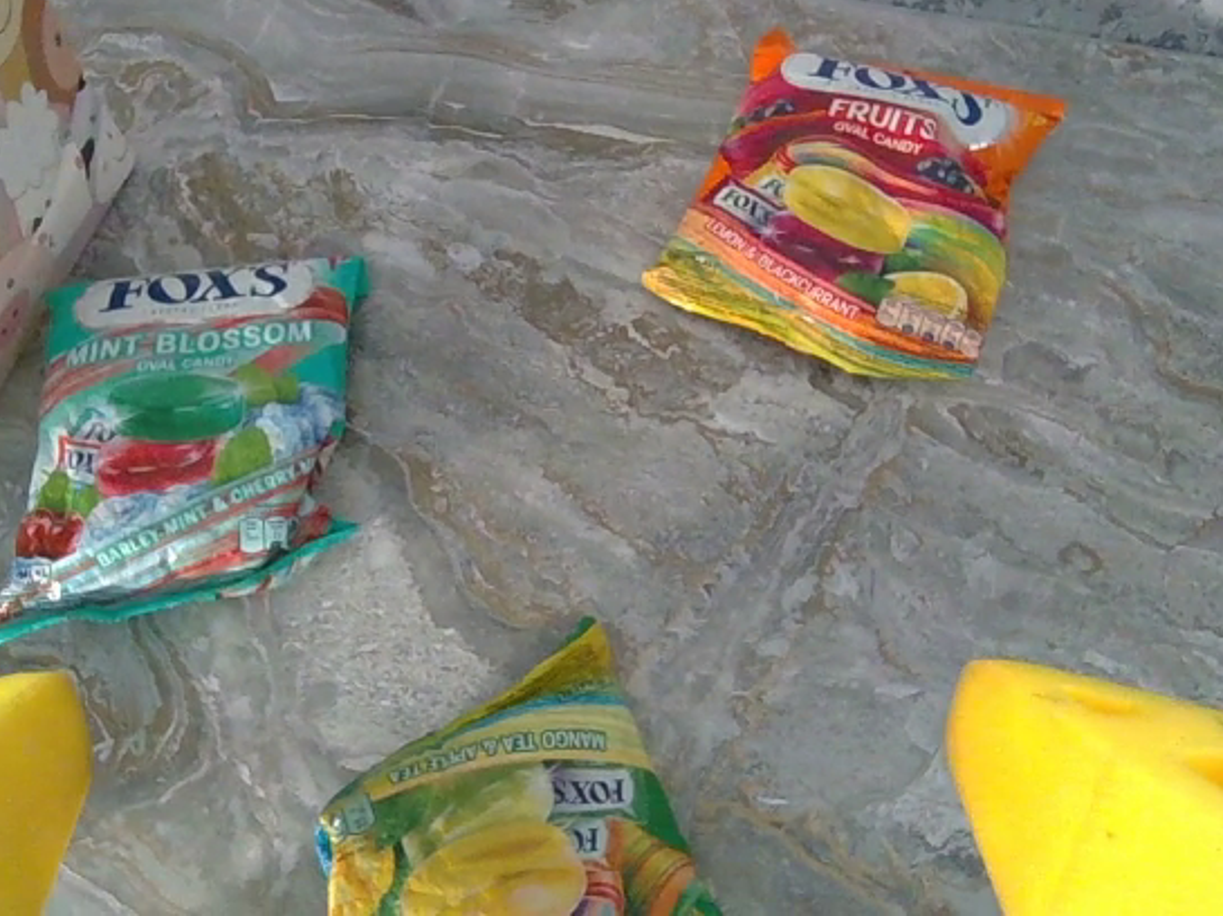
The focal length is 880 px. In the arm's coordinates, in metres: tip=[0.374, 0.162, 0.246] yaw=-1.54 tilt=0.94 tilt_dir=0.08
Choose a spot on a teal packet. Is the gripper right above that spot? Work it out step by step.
Teal packet: at (196, 387)
Spot straight below the gripper: (558, 803)
Offset right in the picture ≈ -0.131 m
Offset up in the picture ≈ 0.142 m
Picture right, in the arm's axes = (cos(yaw), sin(yaw)) = (cos(-1.54), sin(-1.54)) = (0.031, -1.000)
Picture up, in the arm's axes = (-sin(yaw), cos(yaw)) = (1.000, 0.031)
Move = offset right × picture right + offset up × picture up = -0.131 × (0.031, -1.000) + 0.142 × (1.000, 0.031) = (0.138, 0.135) m
Target = tip + move = (0.374, 0.162) + (0.138, 0.135) = (0.512, 0.297) m
Length of the move = √(0.138² + 0.135²) = 0.193 m
Lined up (within 0.02 m)? 0.193 ≥ 0.02, so no
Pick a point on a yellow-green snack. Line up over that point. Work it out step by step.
Yellow-green snack: at (523, 809)
Spot straight below the gripper: (558, 803)
Offset right in the picture ≈ -0.010 m
Offset up in the picture ≈ -0.002 m
Picture right, in the arm's axes = (cos(yaw), sin(yaw)) = (cos(-1.54), sin(-1.54)) = (0.031, -1.000)
Picture up, in the arm's axes = (-sin(yaw), cos(yaw)) = (1.000, 0.031)
Move = offset right × picture right + offset up × picture up = -0.010 × (0.031, -1.000) + (-0.002) × (1.000, 0.031) = (-0.002, 0.010) m
Target = tip + move = (0.374, 0.162) + (-0.002, 0.010) = (0.372, 0.172) m
Length of the move = √((-0.002)² + 0.010²) = 0.010 m
Lined up to begin with (within 0.02 m)? 0.010 < 0.02, so yes
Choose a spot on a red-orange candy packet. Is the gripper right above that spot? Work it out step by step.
Red-orange candy packet: at (844, 225)
Spot straight below the gripper: (558, 803)
Offset right in the picture ≈ 0.120 m
Offset up in the picture ≈ 0.203 m
Picture right, in the arm's axes = (cos(yaw), sin(yaw)) = (cos(-1.54), sin(-1.54)) = (0.031, -1.000)
Picture up, in the arm's axes = (-sin(yaw), cos(yaw)) = (1.000, 0.031)
Move = offset right × picture right + offset up × picture up = 0.120 × (0.031, -1.000) + 0.203 × (1.000, 0.031) = (0.207, -0.114) m
Target = tip + move = (0.374, 0.162) + (0.207, -0.114) = (0.581, 0.048) m
Length of the move = √(0.207² + (-0.114)²) = 0.236 m
Lined up (within 0.02 m)? 0.236 ≥ 0.02, so no
